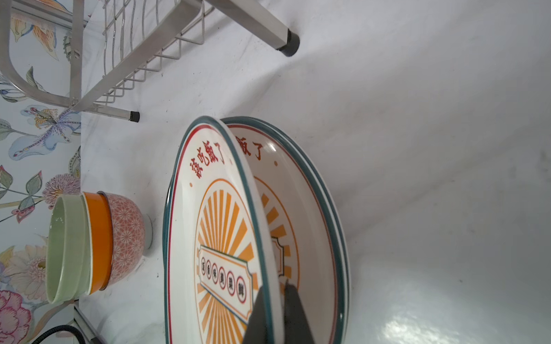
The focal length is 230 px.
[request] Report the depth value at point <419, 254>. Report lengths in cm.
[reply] ~12.3 cm
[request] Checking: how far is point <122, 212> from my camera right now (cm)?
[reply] ~28.8 cm
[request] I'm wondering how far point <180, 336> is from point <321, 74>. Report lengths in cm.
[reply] ~22.7 cm
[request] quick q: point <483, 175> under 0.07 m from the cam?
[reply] no
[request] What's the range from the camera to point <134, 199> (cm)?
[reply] ~37.8 cm
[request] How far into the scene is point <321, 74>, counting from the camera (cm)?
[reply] ~15.8 cm
